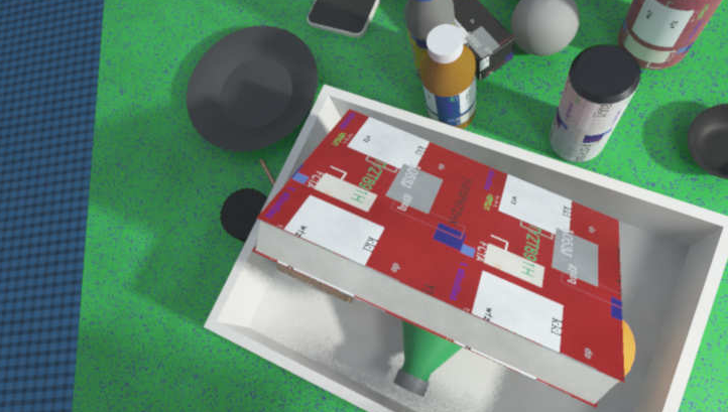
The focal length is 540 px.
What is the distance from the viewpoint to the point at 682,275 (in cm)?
48.3

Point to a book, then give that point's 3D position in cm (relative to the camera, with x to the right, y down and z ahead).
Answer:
(457, 253), at (6.3, 3.2, 36.4)

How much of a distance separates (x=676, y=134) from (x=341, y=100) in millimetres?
331

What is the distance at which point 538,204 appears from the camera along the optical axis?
1.412 feet

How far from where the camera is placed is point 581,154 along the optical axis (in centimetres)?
51.6

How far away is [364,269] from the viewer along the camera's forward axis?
339 millimetres

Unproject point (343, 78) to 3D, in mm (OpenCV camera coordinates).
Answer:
(-24, -148, 623)

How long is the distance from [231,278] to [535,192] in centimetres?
28.2

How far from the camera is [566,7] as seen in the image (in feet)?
1.716

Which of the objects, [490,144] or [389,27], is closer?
[490,144]

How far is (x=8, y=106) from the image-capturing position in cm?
156.6

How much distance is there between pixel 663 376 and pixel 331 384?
269 mm

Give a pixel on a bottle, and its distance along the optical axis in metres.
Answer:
(449, 78), 0.480 metres

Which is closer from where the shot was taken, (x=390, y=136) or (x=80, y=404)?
(x=390, y=136)

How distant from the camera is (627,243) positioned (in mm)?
506

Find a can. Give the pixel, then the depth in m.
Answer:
(593, 101), 0.420 m

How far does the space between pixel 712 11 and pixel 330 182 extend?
0.368 metres

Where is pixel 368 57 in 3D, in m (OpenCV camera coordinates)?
(0.005, -0.171, 0.624)

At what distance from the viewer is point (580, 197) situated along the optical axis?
50.0 centimetres

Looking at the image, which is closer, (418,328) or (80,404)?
(418,328)
